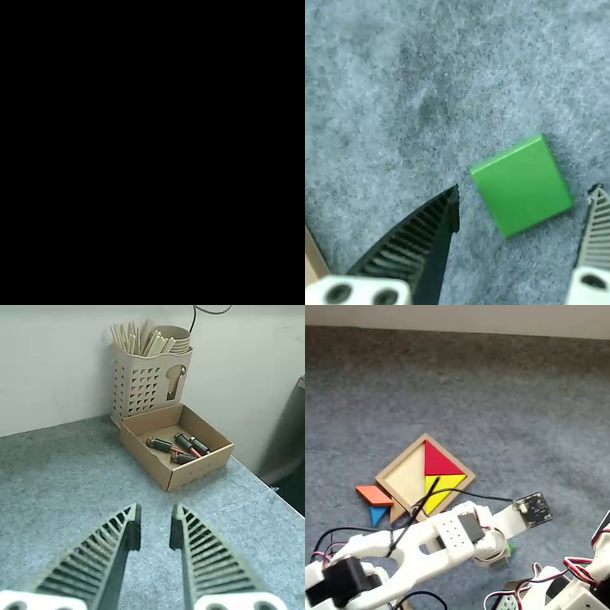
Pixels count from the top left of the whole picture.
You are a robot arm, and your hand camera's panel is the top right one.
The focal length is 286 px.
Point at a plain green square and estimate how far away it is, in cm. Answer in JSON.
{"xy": [521, 184], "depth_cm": 12.6}
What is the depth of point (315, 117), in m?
0.140
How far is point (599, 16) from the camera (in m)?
0.124
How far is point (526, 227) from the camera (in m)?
0.129
